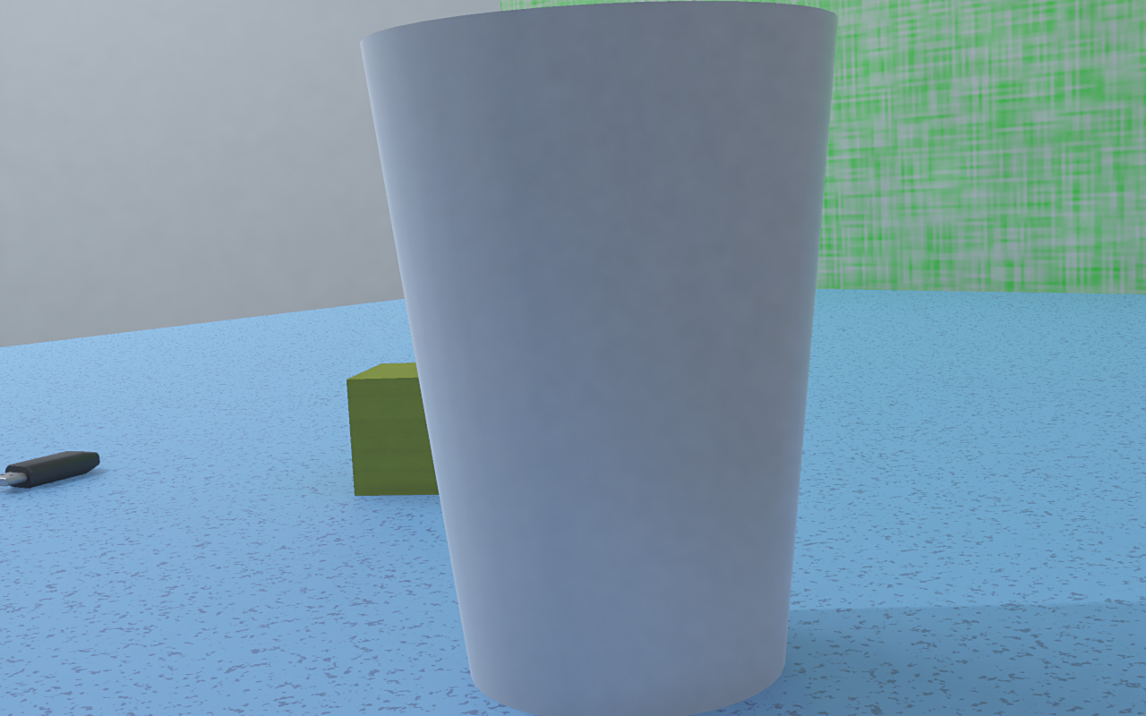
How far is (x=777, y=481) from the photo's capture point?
209mm

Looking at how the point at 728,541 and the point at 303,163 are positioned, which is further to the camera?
the point at 303,163

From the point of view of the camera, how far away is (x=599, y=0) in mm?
1068

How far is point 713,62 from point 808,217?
0.102 ft

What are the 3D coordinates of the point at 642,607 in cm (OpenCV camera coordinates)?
(1.0, 3.6, 20.1)

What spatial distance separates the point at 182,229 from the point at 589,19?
281.6 cm

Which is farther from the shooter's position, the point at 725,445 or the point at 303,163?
the point at 303,163

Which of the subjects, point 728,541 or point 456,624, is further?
point 456,624

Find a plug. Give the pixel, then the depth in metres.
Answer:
[49, 469], 0.406 metres

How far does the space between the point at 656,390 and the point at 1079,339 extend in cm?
47.8

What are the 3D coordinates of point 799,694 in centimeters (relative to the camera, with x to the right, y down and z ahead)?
(3.5, 5.2, 21.3)

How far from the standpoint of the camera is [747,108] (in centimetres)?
19.0

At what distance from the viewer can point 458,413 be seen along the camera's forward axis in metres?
0.206

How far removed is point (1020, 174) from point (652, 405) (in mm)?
721

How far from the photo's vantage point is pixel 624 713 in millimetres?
205

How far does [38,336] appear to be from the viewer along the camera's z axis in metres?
2.884

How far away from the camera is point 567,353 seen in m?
0.193

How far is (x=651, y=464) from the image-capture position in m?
0.196
